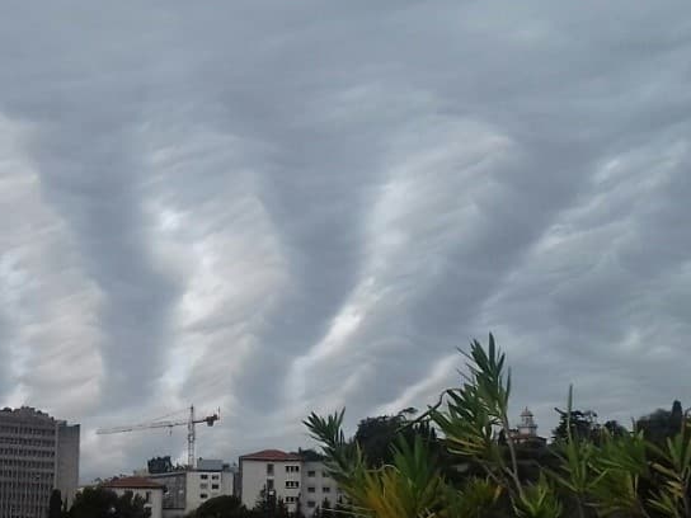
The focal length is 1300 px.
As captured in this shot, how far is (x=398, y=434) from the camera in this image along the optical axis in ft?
14.4

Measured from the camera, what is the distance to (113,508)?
211 ft

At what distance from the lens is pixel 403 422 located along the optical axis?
178 inches

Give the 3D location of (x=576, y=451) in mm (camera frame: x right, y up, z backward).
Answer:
(787, -668, -4622)

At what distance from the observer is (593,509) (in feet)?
16.1

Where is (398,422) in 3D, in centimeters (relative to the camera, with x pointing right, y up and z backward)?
(18, -58, -463)

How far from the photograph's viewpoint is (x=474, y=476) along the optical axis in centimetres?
453

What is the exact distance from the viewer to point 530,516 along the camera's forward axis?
4.07m

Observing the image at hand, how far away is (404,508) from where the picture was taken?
3911 millimetres

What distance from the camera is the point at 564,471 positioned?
476 centimetres

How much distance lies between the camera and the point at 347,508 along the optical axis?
4.34 metres

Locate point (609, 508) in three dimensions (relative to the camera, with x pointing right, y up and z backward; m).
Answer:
(0.88, -0.85, -4.53)
